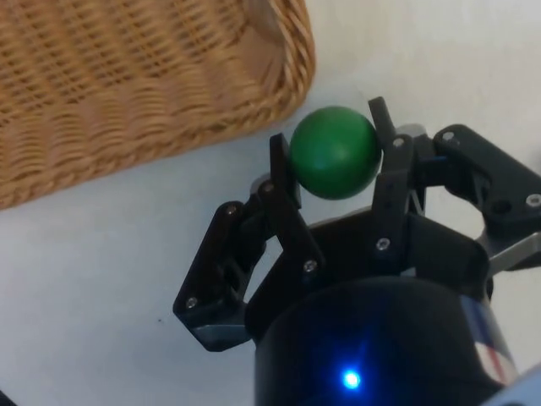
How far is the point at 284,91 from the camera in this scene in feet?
0.786

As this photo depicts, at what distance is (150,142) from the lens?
256mm

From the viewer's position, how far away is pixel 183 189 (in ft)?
1.125

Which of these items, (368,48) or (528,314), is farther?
(528,314)

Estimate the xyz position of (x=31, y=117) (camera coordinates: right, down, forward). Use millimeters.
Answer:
(-139, -54, 299)

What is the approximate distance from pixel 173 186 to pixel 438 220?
0.602 ft

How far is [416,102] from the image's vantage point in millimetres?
310

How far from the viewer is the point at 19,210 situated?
35.2 centimetres

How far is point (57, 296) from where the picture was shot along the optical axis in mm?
397

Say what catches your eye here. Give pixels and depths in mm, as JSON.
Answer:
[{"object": "green ball", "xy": [334, 153], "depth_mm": 204}]

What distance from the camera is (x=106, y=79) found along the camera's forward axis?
292 mm

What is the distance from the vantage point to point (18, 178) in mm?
275

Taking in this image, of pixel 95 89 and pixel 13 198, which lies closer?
pixel 13 198

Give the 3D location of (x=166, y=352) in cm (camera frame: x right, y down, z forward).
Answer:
(-8.9, 11.8, 43.4)

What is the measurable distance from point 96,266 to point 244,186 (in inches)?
5.12

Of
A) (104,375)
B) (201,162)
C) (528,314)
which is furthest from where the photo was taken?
(104,375)

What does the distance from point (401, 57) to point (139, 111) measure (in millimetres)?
150

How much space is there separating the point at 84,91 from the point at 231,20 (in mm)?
93
